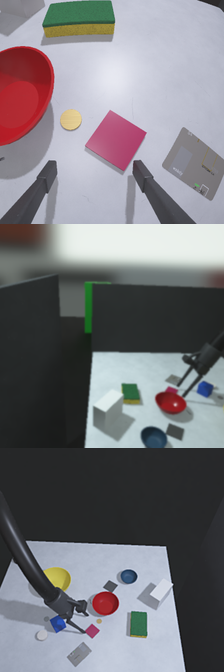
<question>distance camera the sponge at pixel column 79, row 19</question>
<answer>188 mm</answer>
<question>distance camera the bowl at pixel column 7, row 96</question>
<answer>159 mm</answer>
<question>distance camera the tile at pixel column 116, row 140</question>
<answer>151 mm</answer>
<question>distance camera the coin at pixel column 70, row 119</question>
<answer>158 mm</answer>
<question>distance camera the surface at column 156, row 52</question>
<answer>210 mm</answer>
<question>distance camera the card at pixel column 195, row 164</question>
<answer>153 mm</answer>
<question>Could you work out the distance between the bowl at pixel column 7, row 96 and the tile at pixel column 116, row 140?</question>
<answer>141 mm</answer>
